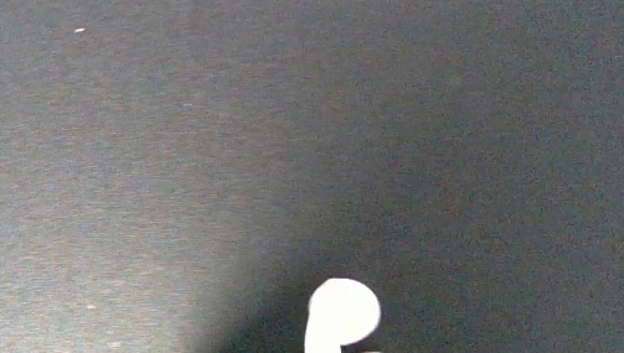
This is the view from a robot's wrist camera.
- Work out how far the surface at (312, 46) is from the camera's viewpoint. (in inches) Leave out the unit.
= 4.5
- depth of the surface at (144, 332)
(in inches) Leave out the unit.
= 4.6
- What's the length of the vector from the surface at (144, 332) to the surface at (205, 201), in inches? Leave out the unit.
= 1.3
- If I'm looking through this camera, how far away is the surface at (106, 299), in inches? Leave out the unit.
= 4.7
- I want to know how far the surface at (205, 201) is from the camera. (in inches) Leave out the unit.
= 4.6
